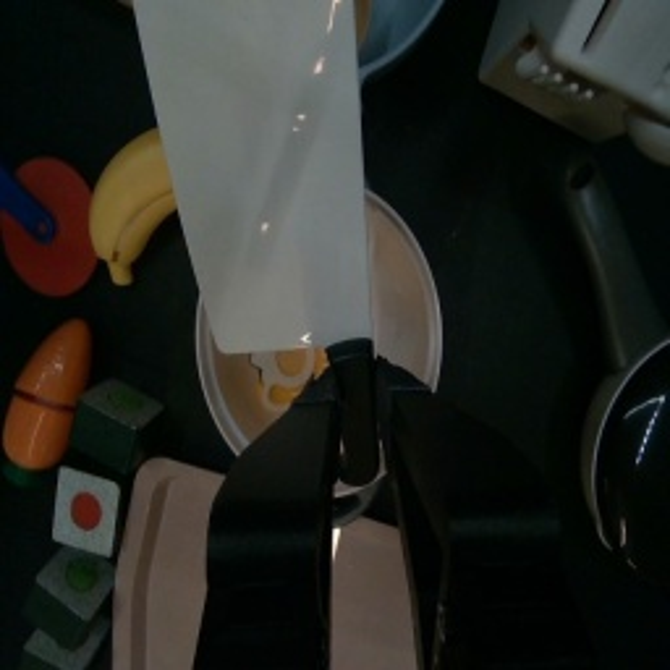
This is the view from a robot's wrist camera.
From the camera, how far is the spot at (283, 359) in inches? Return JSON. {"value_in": 8.5}
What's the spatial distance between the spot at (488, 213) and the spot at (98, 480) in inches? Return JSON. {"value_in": 10.0}
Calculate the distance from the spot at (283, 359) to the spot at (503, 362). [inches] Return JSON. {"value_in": 5.0}
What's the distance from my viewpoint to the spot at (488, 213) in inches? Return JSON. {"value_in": 9.0}
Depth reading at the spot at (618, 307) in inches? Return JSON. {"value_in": 8.5}
